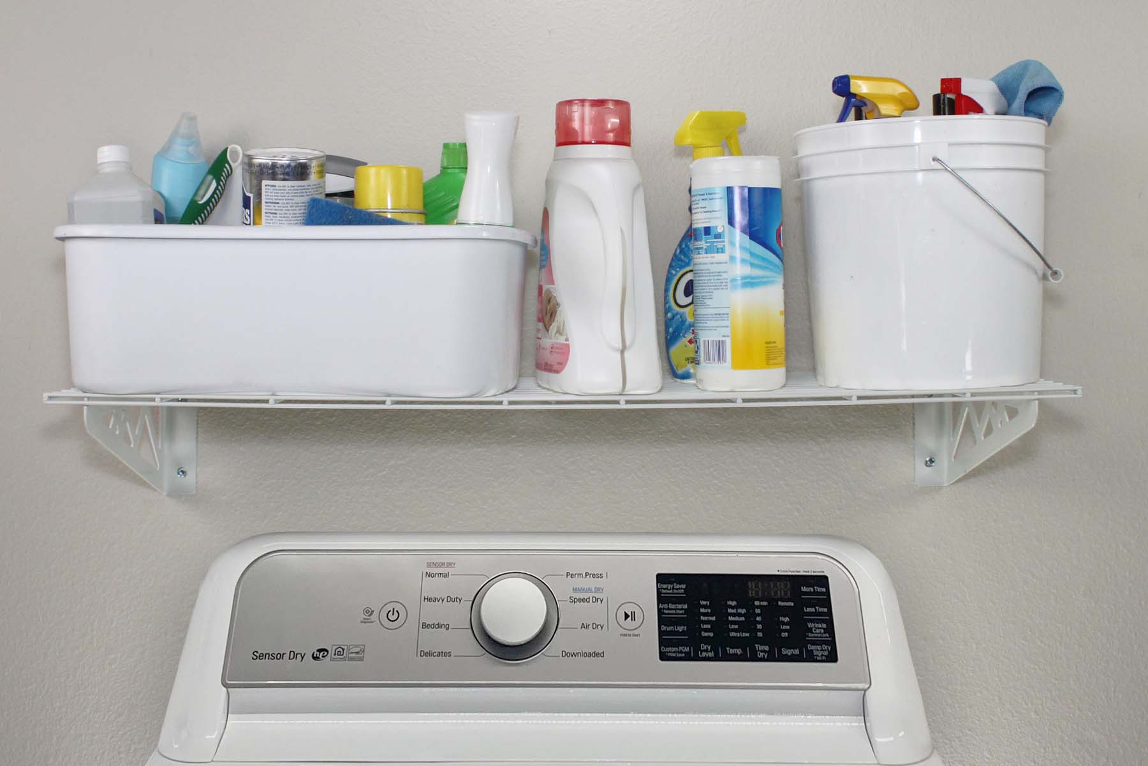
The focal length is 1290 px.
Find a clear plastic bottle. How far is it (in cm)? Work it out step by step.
Position in the image: (115, 193)
Edge pixels: (77, 188), (162, 201)
Apparent size = √((162 - 77)² + (201 - 188)²) = 86 px
Physical size ≈ 8.1 cm
Depth = focal length × physical size / apparent size = 1290 × 8.1 / 86 = 121.5 cm
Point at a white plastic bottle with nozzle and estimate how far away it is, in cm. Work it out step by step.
Position in the image: (595, 260)
Edge pixels: (590, 99), (599, 393)
Apparent size = √((599 - 590)² + (393 - 99)²) = 294 px
Physical size ≈ 27.5 cm
Depth = focal length × physical size / apparent size = 1290 × 27.5 / 294 = 120.7 cm
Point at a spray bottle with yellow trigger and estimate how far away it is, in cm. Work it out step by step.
Position in the image: (682, 258)
Edge pixels: (673, 373), (712, 112)
Apparent size = √((712 - 673)² + (373 - 112)²) = 264 px
Physical size ≈ 26.8 cm
Depth = focal length × physical size / apparent size = 1290 × 26.8 / 264 = 131.0 cm
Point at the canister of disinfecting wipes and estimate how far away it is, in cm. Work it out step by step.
Position in the image: (738, 274)
Edge pixels: (734, 156), (743, 388)
Apparent size = √((743 - 734)² + (388 - 156)²) = 232 px
Physical size ≈ 21.6 cm
Depth = focal length × physical size / apparent size = 1290 × 21.6 / 232 = 120.1 cm
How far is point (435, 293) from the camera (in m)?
1.152
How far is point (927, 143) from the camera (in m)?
1.162
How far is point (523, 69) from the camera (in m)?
1.378
